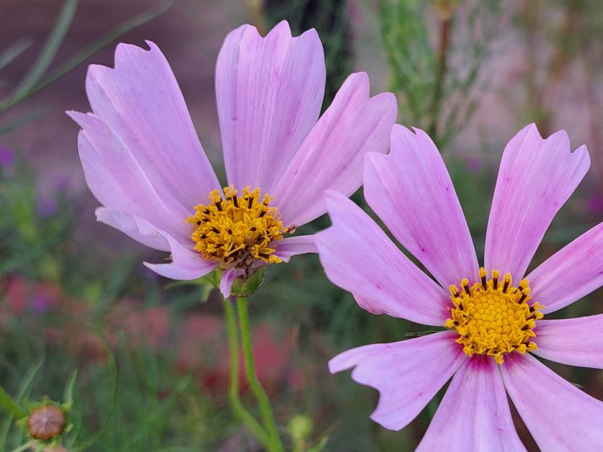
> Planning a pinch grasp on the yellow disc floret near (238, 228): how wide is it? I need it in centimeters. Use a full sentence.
In reality, the yellow disc floret near (238, 228) is 1.7 centimetres wide.
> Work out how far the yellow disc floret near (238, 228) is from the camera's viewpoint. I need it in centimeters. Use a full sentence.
Along the camera's viewing axis, the yellow disc floret near (238, 228) is 18.6 centimetres out.
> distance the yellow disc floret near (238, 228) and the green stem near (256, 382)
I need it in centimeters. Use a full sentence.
distance from the yellow disc floret near (238, 228) to the green stem near (256, 382) is roughly 3.0 centimetres
